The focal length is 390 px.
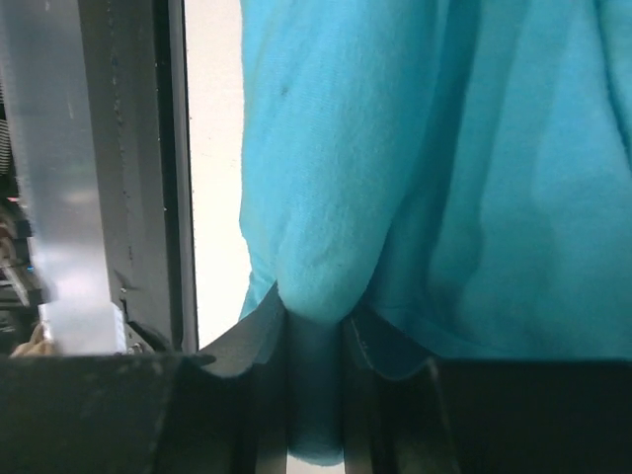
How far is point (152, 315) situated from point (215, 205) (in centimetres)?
15.1

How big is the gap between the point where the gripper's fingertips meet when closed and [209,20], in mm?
147

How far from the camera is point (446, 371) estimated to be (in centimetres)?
3.1

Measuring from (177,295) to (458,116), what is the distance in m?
0.243

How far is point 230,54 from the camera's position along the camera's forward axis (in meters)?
0.189

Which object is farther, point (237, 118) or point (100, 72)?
point (100, 72)

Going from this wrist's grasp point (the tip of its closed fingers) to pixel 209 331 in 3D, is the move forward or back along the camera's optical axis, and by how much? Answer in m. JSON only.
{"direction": "forward", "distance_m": 0.111}

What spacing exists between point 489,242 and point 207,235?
17.1cm

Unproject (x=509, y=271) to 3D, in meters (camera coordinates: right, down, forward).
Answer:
(0.056, 0.010, 0.111)

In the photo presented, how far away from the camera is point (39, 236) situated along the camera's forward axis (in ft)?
2.013

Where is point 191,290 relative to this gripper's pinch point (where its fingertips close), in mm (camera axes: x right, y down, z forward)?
(-87, 21, 123)

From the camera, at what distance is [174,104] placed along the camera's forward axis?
0.798 feet

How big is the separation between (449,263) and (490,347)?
1.13 inches

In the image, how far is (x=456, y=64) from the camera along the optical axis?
0.108m

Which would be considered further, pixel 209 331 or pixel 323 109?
pixel 209 331

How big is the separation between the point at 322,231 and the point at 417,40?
5.2 cm

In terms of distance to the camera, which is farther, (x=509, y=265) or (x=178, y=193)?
(x=178, y=193)

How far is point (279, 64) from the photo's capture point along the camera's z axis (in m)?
0.105

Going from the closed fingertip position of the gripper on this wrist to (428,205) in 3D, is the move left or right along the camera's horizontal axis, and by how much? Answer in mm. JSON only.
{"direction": "right", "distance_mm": 36}

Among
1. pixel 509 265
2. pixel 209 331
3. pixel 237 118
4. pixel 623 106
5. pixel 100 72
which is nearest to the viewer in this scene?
pixel 623 106

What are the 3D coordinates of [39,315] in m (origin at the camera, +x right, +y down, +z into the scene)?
(-0.548, 0.158, 0.757)

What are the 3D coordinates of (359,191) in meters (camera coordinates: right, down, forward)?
(0.011, -0.012, 0.097)

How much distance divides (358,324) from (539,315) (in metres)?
0.054

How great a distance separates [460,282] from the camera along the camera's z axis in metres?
0.119

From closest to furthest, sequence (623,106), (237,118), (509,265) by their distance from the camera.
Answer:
1. (623,106)
2. (509,265)
3. (237,118)

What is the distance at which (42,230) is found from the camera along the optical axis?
1.923 feet

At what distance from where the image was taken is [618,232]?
9.2cm
